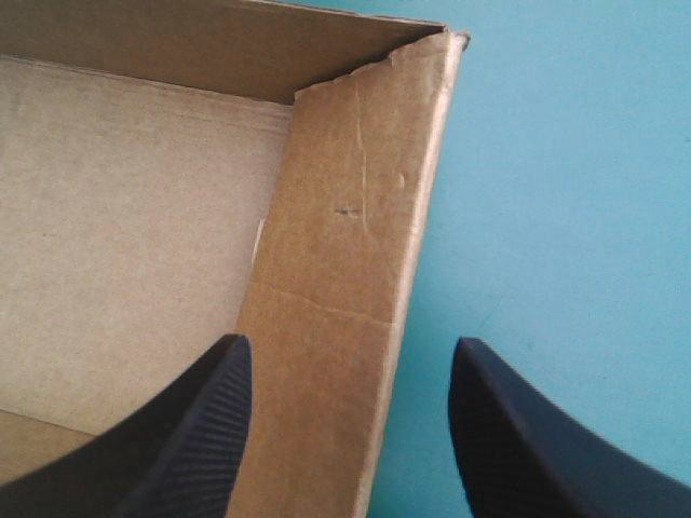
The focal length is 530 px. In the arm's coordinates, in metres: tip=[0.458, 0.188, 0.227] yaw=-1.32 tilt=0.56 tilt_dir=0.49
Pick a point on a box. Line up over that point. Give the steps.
Box: at (217, 162)
Spot straight below the gripper: (363, 365)
Gap right in the image ~ -0.084 m
Gap up in the image ~ 0.092 m
Image right, in the arm's axes = (cos(yaw), sin(yaw)) = (cos(-1.32), sin(-1.32)) = (0.248, -0.969)
Image up, in the arm's axes = (-sin(yaw), cos(yaw)) = (0.969, 0.248)
Move = gap right * image right + gap up * image up = -0.084 * (0.248, -0.969) + 0.092 * (0.969, 0.248) = (0.068, 0.104) m
Target = tip + move = (0.458, 0.188) + (0.068, 0.104) = (0.526, 0.292) m
Length of the move = sqrt(0.068**2 + 0.104**2) = 0.124 m
Lined up already (within 0.02 m)? 0.124 >= 0.02, so no
